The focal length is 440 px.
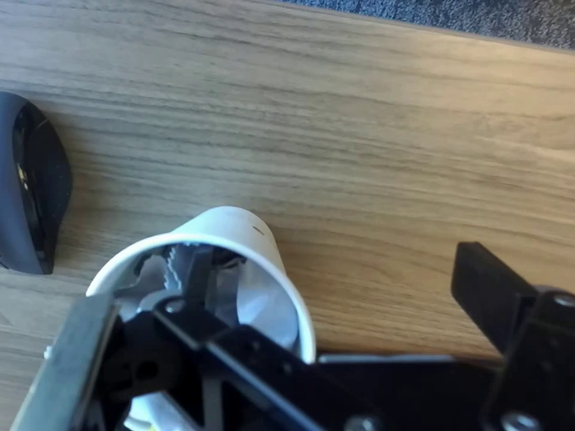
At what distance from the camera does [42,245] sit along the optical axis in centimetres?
24.0

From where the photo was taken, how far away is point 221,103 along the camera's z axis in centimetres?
25.0

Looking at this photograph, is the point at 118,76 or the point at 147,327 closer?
the point at 147,327

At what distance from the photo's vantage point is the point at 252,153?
25.4cm

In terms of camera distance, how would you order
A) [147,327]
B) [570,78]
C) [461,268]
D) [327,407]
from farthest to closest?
[570,78], [461,268], [147,327], [327,407]

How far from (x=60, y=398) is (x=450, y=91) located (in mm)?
233

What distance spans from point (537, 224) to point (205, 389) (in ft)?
0.755

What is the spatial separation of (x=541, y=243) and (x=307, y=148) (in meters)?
0.144

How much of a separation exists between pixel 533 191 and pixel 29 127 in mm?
281

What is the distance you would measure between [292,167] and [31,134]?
0.145m

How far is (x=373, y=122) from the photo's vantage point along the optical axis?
0.816 feet

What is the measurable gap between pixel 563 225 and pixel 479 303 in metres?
0.145

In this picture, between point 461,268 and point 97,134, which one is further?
point 97,134

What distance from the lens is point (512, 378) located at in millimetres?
83

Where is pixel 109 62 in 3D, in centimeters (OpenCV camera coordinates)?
(-10.2, -8.8, 24.6)

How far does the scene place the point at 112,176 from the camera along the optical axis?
0.854 ft

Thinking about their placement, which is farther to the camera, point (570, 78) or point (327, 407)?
point (570, 78)

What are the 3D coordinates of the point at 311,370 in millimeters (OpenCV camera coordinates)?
(5, 30, 85)

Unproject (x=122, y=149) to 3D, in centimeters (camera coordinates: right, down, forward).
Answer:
(-9.9, -4.0, 25.7)

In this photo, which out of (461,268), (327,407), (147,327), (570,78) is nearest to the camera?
(327,407)

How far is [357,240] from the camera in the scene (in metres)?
0.264

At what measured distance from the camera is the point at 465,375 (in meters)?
0.095

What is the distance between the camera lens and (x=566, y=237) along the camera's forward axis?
0.261 m
